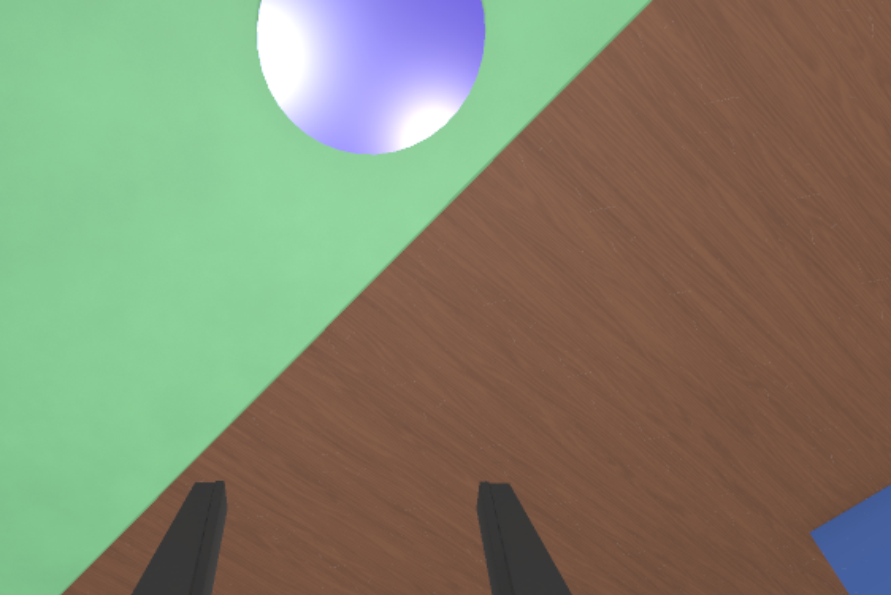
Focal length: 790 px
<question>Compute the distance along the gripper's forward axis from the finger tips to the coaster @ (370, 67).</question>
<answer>27.7 centimetres</answer>
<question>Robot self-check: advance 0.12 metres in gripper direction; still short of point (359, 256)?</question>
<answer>Yes</answer>
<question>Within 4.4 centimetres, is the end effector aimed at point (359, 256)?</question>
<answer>No</answer>
